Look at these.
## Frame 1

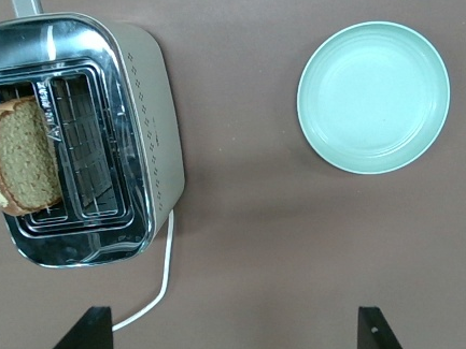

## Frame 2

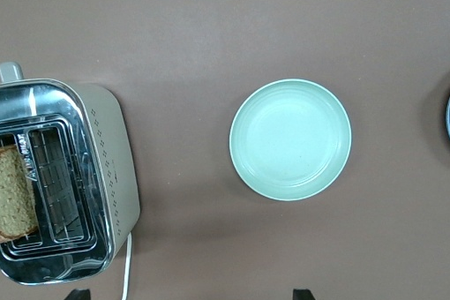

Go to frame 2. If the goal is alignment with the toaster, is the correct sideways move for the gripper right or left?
left
